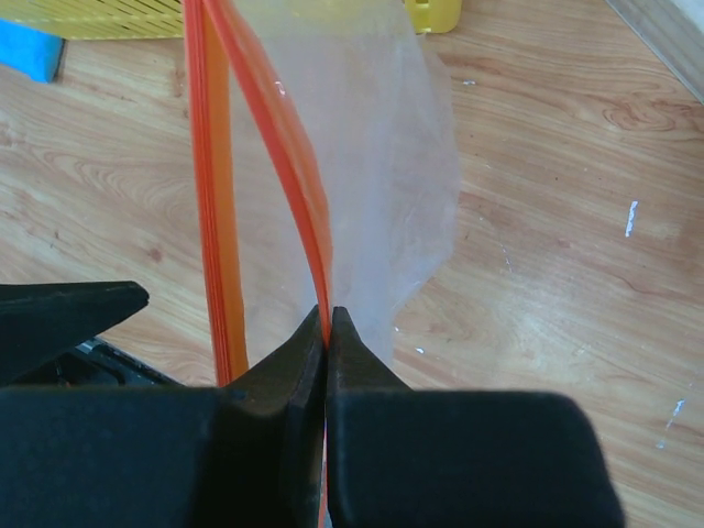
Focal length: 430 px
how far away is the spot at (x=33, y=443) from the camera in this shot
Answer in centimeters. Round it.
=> 3
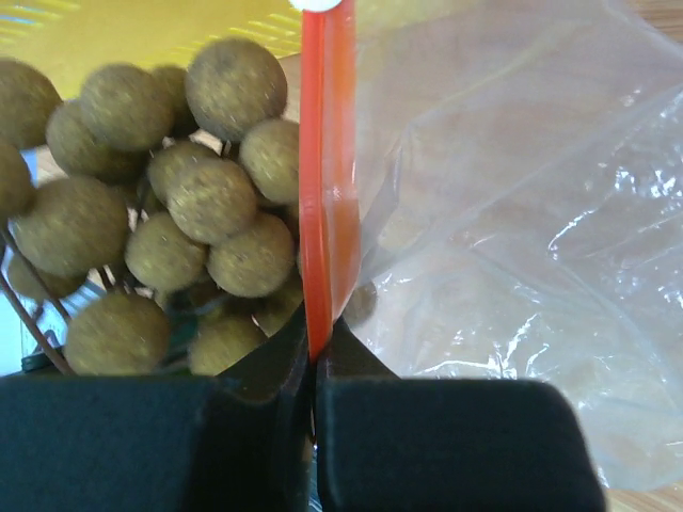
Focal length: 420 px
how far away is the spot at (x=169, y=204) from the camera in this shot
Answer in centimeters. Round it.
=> 12
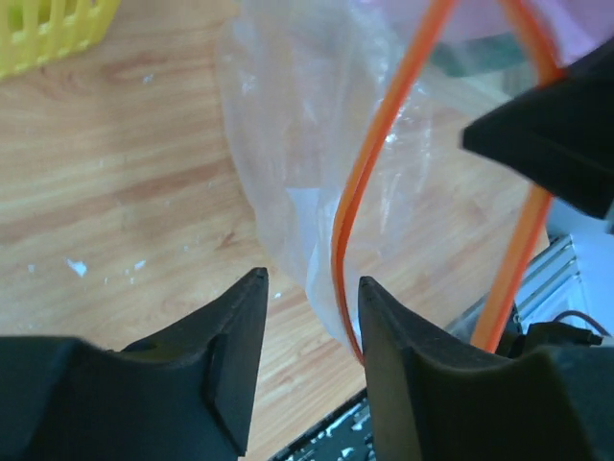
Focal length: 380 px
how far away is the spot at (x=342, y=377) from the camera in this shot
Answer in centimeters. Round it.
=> 39
